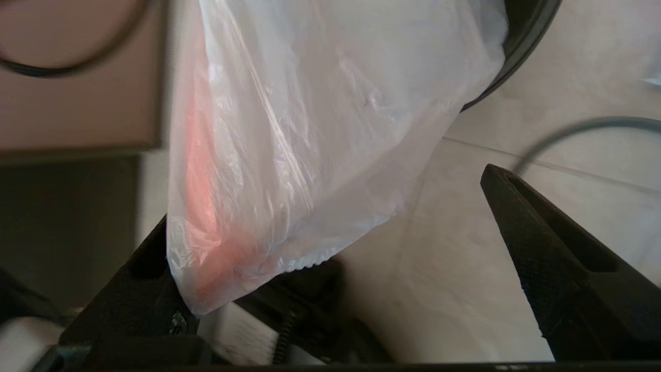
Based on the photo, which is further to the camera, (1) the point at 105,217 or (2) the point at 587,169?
(1) the point at 105,217

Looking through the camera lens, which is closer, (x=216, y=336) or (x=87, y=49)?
(x=216, y=336)

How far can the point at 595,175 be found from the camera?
442mm

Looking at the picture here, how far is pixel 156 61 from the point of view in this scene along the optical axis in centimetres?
71.8

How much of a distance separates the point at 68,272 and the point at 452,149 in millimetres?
835

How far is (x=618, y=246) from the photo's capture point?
0.444m

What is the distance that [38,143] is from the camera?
58.6cm

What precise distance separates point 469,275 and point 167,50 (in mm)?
758

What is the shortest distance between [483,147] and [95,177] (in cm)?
77.0

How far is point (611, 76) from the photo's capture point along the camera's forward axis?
0.418m

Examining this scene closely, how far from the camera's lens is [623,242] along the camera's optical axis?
44.1 cm

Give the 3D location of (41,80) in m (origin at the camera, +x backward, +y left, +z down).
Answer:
(-0.559, 0.496, -0.181)

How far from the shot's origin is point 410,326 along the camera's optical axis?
1.946 ft

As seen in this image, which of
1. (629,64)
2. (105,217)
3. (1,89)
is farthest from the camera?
(105,217)

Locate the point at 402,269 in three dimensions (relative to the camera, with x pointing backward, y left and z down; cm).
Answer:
(-58.2, -12.4, 14.6)

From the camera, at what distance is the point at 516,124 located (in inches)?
18.63

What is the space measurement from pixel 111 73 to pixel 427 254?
0.697 m

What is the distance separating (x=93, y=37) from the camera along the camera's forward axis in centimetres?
61.0

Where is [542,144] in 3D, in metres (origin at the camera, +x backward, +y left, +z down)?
(-0.463, -0.298, -0.059)

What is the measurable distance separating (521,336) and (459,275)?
5.07 inches

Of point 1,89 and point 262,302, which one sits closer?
point 262,302

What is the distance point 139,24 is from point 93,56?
11.8 centimetres

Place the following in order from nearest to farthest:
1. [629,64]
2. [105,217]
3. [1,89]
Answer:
[629,64] < [1,89] < [105,217]
